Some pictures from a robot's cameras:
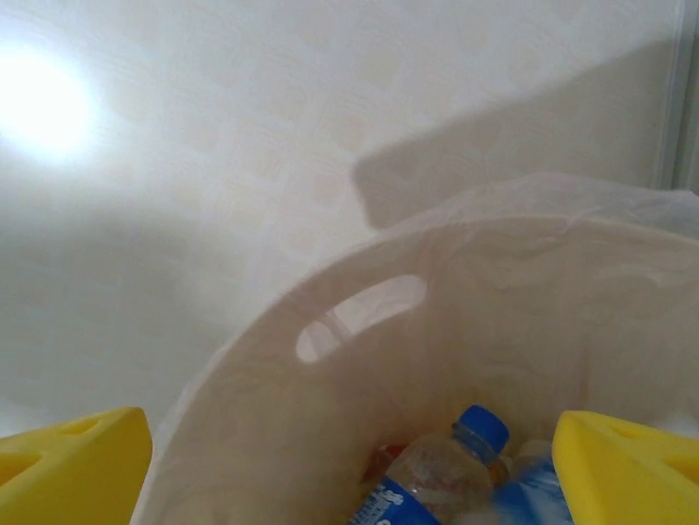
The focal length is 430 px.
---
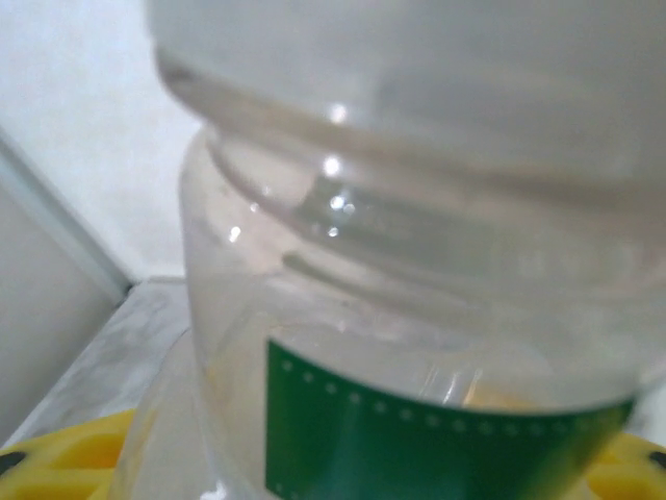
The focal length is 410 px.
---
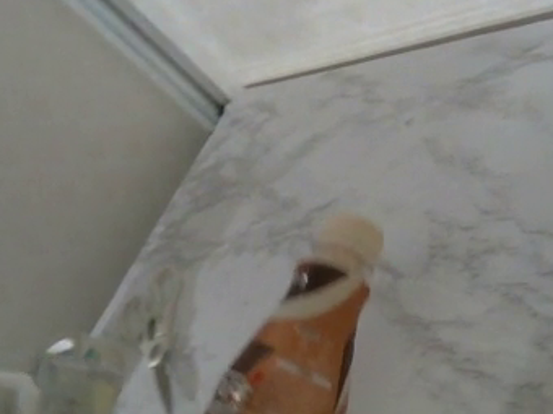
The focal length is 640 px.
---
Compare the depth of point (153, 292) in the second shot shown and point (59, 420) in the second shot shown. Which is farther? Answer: Point (153, 292) in the second shot shown.
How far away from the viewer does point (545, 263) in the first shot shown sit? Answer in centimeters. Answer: About 23.6 cm.
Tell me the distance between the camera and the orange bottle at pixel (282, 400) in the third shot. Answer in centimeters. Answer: About 25.8 cm.
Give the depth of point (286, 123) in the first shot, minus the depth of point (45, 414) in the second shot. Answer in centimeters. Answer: -32.5 cm.
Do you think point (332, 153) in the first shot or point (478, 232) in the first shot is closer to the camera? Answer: Point (478, 232) in the first shot.
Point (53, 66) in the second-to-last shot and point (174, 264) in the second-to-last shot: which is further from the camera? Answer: Point (174, 264) in the second-to-last shot.
